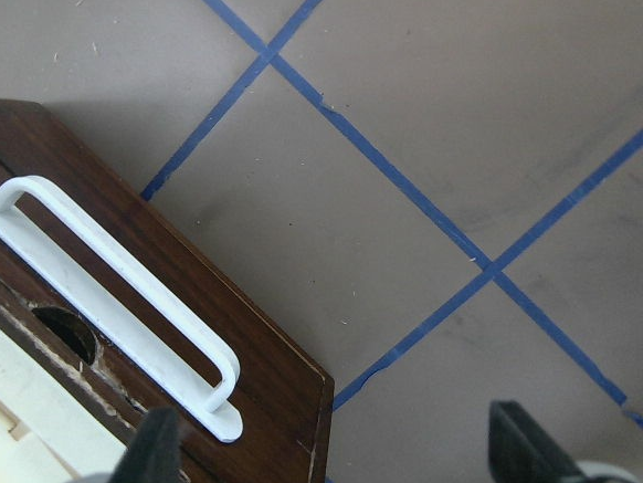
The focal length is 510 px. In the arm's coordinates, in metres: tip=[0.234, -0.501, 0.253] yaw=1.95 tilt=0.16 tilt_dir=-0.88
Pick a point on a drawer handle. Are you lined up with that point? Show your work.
Drawer handle: at (207, 403)
Where the gripper would land: (357, 251)
Gap right in the image ≈ -0.076 m
Gap up in the image ≈ -0.053 m
Image right, in the arm's axes = (cos(yaw), sin(yaw)) = (cos(1.95), sin(1.95)) = (-0.370, 0.929)
Image up, in the arm's axes = (-sin(yaw), cos(yaw)) = (-0.929, -0.370)
Move = gap right × image right + gap up × image up = -0.076 × (-0.370, 0.929) + (-0.053) × (-0.929, -0.370) = (0.077, -0.051) m
Target = tip + move = (0.234, -0.501) + (0.077, -0.051) = (0.311, -0.552) m
Length of the move = √(0.077² + (-0.051)²) = 0.092 m
Lined up (within 0.02 m)? 0.092 ≥ 0.02, so no
